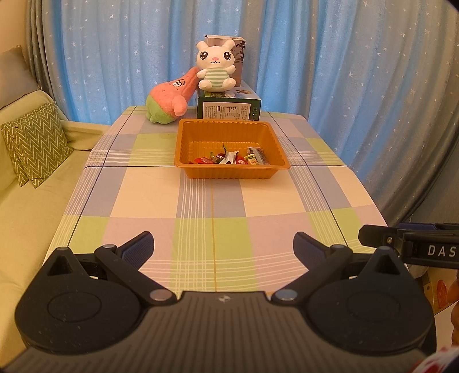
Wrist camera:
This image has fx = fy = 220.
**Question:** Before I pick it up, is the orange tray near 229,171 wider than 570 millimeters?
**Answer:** No

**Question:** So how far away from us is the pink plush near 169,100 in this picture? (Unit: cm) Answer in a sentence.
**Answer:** The estimated depth of the pink plush near 169,100 from the camera is 67.8 centimeters.

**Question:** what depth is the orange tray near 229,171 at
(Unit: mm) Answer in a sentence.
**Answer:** The distance from the camera to the orange tray near 229,171 is 512 millimeters.

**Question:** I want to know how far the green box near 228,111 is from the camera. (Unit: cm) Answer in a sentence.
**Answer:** The green box near 228,111 lies at roughly 67.0 centimeters from the camera.

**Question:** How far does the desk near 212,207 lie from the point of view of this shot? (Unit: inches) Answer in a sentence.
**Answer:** The distance between the lens and the desk near 212,207 is 18.5 inches.

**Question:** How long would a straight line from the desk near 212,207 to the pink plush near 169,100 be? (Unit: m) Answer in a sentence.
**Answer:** The real-world distance between the desk near 212,207 and the pink plush near 169,100 is approximately 0.421 meters.

